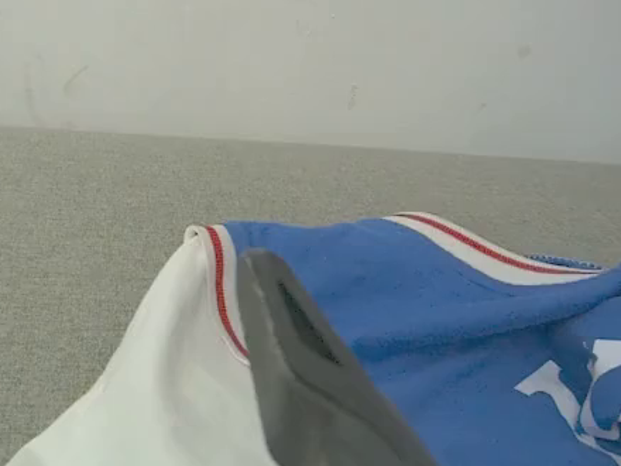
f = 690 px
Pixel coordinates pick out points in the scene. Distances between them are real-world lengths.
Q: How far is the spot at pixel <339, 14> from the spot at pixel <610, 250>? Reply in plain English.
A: Straight-line distance, the spot at pixel <339, 14> to the spot at pixel <610, 250>: 26.4 cm.
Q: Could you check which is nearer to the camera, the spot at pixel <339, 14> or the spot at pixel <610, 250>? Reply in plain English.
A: Between the spot at pixel <610, 250> and the spot at pixel <339, 14>, the nearer to the camera turns out to be the spot at pixel <610, 250>.
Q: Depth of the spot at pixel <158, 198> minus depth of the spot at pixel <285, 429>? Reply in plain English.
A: Compared with the spot at pixel <285, 429>, the spot at pixel <158, 198> is farther from the lens by 28.3 cm.
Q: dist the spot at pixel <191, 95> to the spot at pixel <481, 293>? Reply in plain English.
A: The vector from the spot at pixel <191, 95> to the spot at pixel <481, 293> has a length of 35.2 cm.
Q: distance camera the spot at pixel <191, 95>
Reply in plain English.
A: In this image, the depth of the spot at pixel <191, 95> is roughly 56.7 cm.
